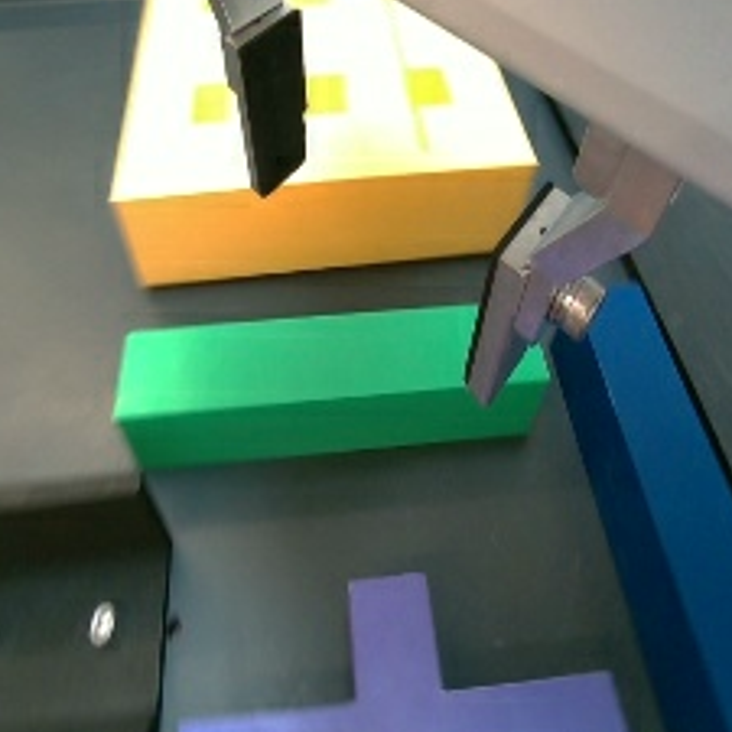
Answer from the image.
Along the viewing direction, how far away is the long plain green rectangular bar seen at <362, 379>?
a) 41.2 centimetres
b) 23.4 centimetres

b) 23.4 centimetres

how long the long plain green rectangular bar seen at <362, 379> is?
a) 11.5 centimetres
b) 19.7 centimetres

b) 19.7 centimetres

